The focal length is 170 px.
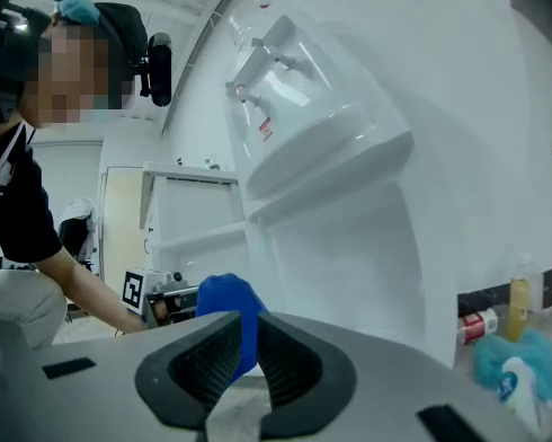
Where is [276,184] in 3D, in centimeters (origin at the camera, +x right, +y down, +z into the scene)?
(0.2, -5.7, 26.6)

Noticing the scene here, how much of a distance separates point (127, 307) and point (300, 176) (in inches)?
13.32

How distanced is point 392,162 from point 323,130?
0.087 meters

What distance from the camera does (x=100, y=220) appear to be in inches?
49.86

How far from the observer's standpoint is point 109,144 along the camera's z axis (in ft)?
5.570

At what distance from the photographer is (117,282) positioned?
120.9 centimetres

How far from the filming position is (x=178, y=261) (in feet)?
1.284

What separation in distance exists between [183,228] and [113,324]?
0.528 metres

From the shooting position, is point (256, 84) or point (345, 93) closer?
point (345, 93)

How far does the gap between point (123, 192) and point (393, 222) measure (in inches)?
93.99

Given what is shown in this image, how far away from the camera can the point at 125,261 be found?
52.33 inches

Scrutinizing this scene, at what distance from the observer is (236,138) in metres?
0.375

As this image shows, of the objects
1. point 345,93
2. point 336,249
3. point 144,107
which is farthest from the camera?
point 144,107

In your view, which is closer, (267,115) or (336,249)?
(336,249)

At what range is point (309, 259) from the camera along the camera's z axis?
301mm

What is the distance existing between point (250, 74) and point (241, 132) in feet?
0.498

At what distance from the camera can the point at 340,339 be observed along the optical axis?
0.068 meters

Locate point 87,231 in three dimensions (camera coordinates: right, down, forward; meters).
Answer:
(-1.934, 0.085, 1.119)

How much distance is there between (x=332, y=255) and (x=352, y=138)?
0.171 m

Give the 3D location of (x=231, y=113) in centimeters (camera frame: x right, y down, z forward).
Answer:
(-10.5, -27.8, 38.8)

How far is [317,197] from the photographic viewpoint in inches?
10.13

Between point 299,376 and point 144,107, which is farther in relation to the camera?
point 144,107

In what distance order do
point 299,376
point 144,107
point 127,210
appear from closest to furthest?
point 299,376, point 127,210, point 144,107
